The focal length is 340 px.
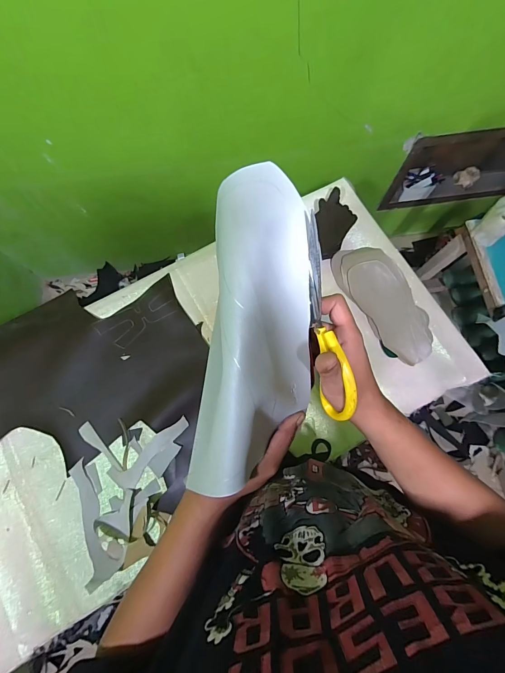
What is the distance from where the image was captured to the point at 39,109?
81.2 cm

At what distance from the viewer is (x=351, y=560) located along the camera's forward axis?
0.969 feet

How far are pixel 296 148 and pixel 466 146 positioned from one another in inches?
29.86

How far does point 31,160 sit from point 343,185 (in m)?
0.868

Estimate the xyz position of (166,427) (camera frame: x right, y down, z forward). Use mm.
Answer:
(-191, 202, 743)

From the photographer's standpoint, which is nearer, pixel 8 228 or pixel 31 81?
pixel 31 81

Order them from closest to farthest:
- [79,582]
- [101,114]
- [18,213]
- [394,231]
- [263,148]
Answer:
[79,582], [101,114], [263,148], [18,213], [394,231]

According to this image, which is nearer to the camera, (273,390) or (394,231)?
(273,390)

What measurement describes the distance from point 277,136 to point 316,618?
1.051m

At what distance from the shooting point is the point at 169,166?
103.6 centimetres

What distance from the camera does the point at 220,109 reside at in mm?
880

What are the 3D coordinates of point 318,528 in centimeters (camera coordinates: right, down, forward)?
(6.8, 19.9, 34.7)

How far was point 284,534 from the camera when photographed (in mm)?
356

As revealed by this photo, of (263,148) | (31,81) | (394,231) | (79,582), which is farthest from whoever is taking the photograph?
(394,231)

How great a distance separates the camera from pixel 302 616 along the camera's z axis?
26.0 cm

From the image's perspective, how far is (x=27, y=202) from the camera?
1.074 meters

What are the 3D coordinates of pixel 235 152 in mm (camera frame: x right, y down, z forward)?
(-49, -542, 988)

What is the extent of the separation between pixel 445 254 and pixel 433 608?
1154 mm

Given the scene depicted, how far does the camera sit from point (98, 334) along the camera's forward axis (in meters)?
0.792

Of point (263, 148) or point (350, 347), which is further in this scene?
point (263, 148)

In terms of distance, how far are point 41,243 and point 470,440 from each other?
6.141 feet

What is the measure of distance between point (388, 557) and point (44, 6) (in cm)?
104.0

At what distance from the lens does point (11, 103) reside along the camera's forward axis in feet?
2.574
